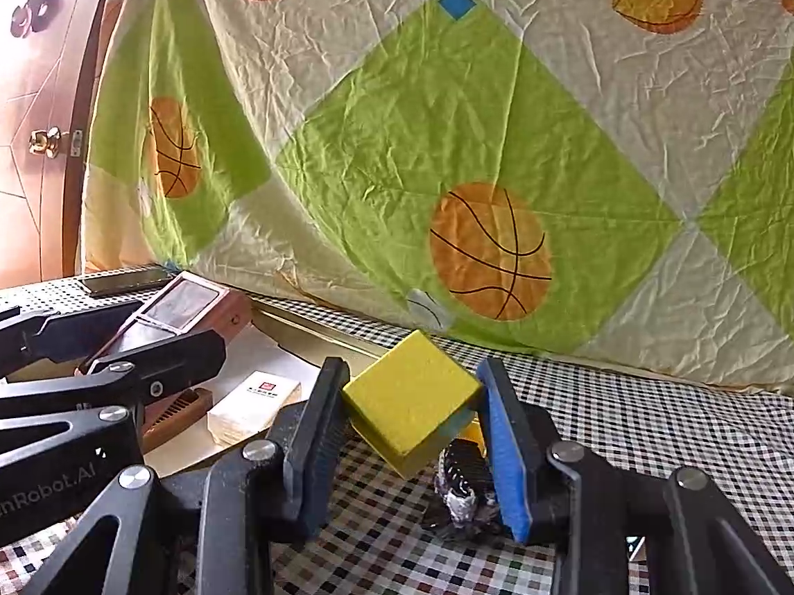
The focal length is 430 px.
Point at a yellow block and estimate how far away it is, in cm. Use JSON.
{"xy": [410, 403], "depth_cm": 10.1}
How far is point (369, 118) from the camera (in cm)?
51.6
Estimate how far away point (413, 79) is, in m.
0.497
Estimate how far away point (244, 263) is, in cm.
61.2
